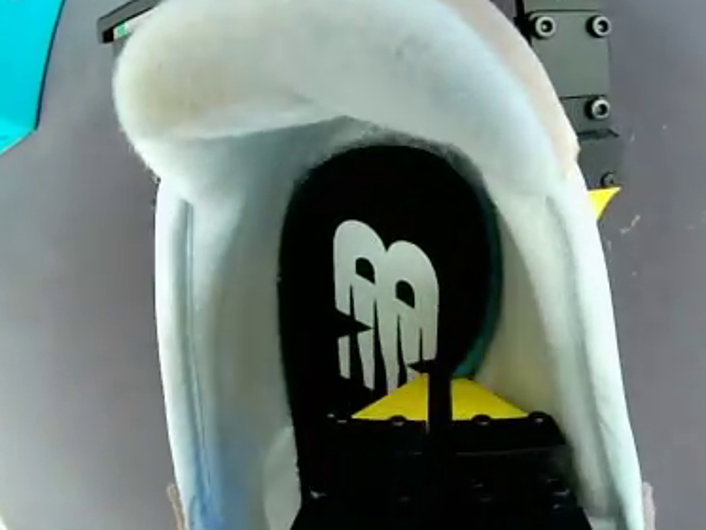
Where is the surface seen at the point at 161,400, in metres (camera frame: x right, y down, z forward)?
(-0.094, 0.065, 0.170)

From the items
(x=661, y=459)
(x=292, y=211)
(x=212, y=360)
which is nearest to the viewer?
(x=212, y=360)

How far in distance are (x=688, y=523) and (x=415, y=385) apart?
19.2 centimetres

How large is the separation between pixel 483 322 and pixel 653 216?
0.091m

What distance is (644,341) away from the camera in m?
0.126

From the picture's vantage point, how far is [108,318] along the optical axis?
6.84 inches

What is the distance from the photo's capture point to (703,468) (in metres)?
0.122

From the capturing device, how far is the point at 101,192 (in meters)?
0.171

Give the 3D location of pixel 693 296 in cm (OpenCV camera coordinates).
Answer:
(13.6, 1.7, 12.0)

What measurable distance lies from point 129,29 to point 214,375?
88mm

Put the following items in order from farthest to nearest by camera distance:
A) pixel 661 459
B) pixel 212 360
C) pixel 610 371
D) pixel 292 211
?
1. pixel 661 459
2. pixel 292 211
3. pixel 212 360
4. pixel 610 371

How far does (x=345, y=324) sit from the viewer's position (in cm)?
10.8

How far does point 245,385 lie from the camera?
8.6cm

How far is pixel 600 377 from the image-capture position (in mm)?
54

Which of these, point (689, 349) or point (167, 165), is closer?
point (167, 165)

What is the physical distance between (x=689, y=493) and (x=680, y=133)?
0.588 feet

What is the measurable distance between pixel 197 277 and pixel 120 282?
133 millimetres

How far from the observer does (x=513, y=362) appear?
8.5 cm

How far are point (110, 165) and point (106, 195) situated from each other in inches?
0.57

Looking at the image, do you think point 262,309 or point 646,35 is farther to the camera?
point 646,35

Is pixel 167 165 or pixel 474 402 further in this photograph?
pixel 474 402

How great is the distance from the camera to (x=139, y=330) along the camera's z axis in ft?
0.557

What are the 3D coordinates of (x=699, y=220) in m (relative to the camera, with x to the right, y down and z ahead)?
(0.139, -0.015, 0.117)
